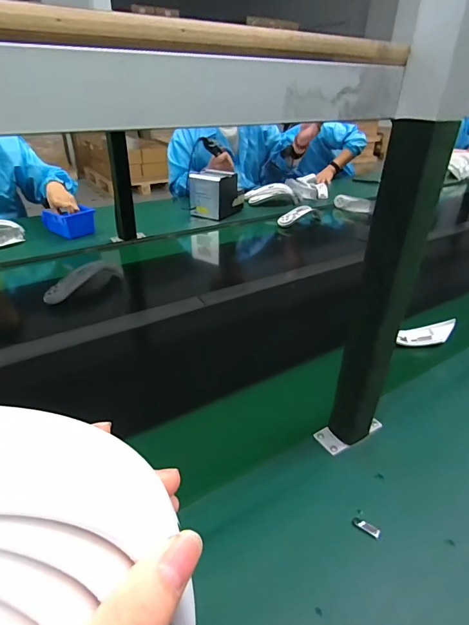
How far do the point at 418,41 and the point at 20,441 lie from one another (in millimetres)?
388

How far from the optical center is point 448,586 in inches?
15.36

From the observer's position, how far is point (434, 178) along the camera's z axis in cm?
35.3

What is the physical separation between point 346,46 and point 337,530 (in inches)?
18.34

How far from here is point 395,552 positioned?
412 mm

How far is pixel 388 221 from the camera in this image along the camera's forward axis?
0.38 metres

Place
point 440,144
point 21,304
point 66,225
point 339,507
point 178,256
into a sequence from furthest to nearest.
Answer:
point 178,256 > point 21,304 > point 66,225 > point 339,507 > point 440,144

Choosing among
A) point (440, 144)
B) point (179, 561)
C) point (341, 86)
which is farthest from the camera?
point (440, 144)

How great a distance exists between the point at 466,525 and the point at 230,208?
1.19 metres

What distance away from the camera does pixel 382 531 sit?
1.410 ft

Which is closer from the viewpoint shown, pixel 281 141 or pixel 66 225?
pixel 66 225

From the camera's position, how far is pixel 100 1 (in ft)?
2.95

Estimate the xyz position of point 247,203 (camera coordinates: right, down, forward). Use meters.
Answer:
(0.051, -0.447, 1.569)

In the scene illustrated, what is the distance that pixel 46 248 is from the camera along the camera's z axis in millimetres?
1266

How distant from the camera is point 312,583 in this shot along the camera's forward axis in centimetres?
38.2

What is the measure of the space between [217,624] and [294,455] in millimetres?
214

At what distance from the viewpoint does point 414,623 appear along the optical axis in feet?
1.19

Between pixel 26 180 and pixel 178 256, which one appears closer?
pixel 26 180

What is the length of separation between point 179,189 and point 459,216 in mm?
1807

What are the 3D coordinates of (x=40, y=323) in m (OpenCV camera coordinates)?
(-0.807, 0.044, 1.593)

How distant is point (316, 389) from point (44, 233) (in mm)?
1071

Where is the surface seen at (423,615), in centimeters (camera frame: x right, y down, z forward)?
(18.2, 29.1, 36.9)

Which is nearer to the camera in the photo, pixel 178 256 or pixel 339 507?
pixel 339 507
